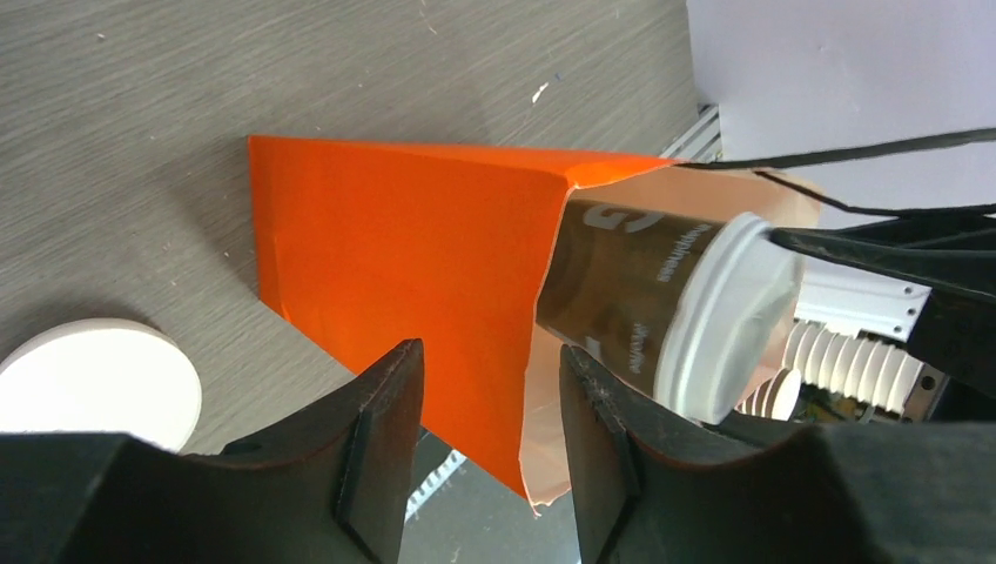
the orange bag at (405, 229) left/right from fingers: left: 3.3 centimetres
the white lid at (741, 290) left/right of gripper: right
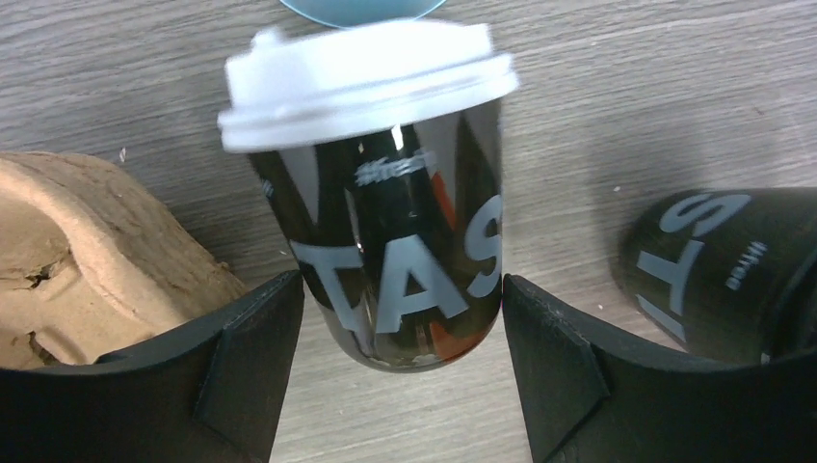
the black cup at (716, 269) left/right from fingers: right: 9.9 centimetres
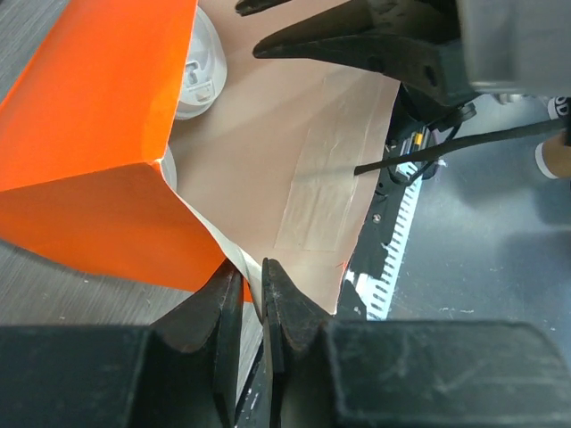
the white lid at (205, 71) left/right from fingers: left: 3.5 centimetres
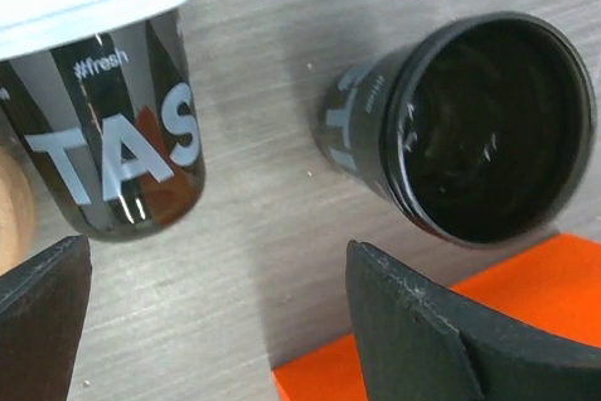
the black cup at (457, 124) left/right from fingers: right: 11.6 centimetres
